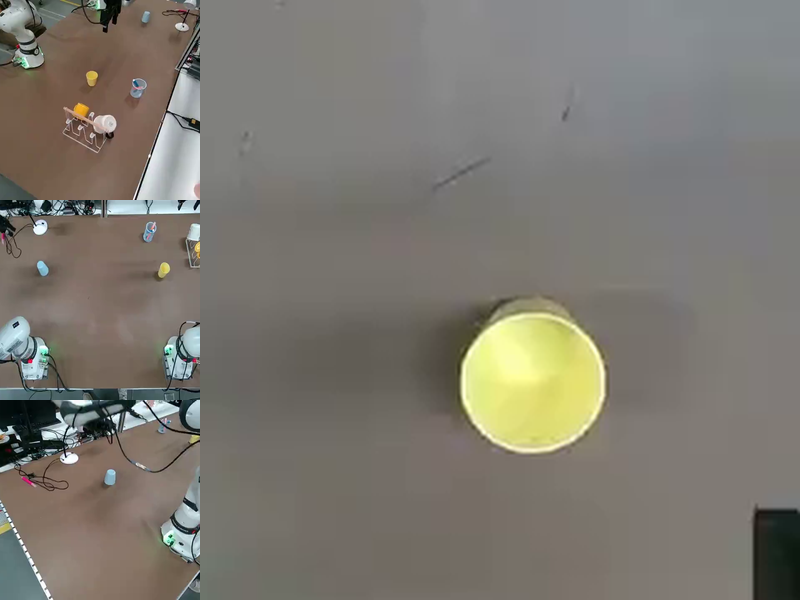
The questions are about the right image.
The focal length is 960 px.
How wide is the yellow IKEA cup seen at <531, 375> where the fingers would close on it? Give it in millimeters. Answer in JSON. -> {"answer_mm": 79}
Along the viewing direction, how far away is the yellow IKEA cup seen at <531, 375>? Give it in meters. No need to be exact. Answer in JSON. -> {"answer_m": 0.53}
